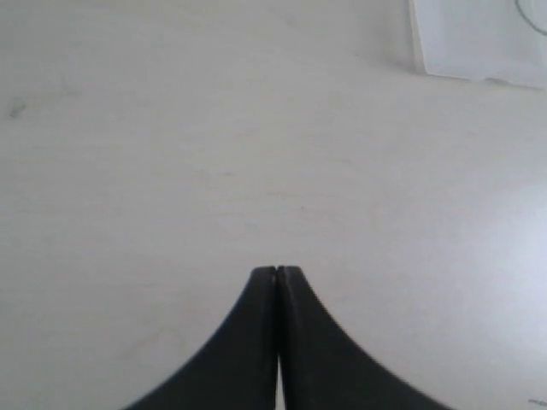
**Question:** Checking: how far is point [13, 97] from my camera right now?
(A) 9.4 centimetres
(B) 17.4 centimetres
**Answer:** (B)

**Question:** closer to camera: point [352, 194] or point [37, 192]?
(A) point [37, 192]
(B) point [352, 194]
**Answer:** (A)

**Question:** Would you say point [320, 381] or point [55, 395] is farther from the camera?
(A) point [55, 395]
(B) point [320, 381]
**Answer:** (A)

**Question:** What's the distance from my viewpoint to point [385, 373]?
(A) 18.6 centimetres
(B) 6.8 centimetres
(C) 11.2 centimetres
(D) 30.8 centimetres
**Answer:** (B)

**Question:** the depth at point [132, 42]?
(A) 77.3 centimetres
(B) 38.9 centimetres
(C) 19.6 centimetres
(D) 9.9 centimetres
**Answer:** (C)

**Question:** Kindly provide the distance between point [37, 192] and point [385, 373].
(A) 15.3 centimetres
(B) 10.8 centimetres
(C) 7.6 centimetres
**Answer:** (A)

**Question:** dist point [320, 381] to point [13, 97]?
(A) 9.4 centimetres
(B) 17.0 centimetres
(C) 30.7 centimetres
**Answer:** (B)

